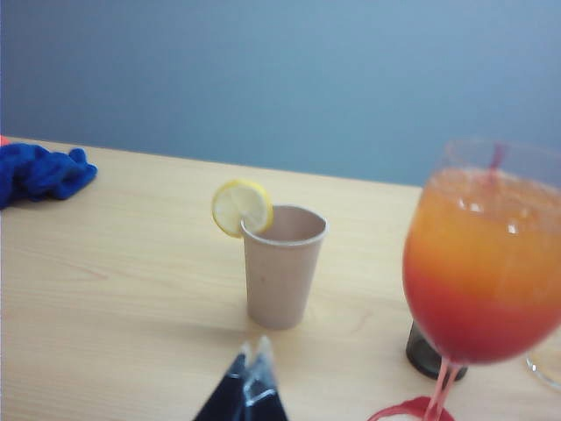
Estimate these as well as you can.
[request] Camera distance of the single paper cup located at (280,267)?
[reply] 314 millimetres
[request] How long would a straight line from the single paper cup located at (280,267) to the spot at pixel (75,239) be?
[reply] 281 millimetres
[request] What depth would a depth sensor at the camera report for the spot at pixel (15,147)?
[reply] 528 millimetres
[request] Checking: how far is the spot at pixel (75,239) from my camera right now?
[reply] 461 millimetres
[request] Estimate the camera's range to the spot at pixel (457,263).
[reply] 169 millimetres
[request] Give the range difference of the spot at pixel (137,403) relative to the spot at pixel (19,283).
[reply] -104 millimetres
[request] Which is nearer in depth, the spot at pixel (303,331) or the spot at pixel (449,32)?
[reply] the spot at pixel (303,331)
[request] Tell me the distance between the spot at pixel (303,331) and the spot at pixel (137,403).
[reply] 145 millimetres
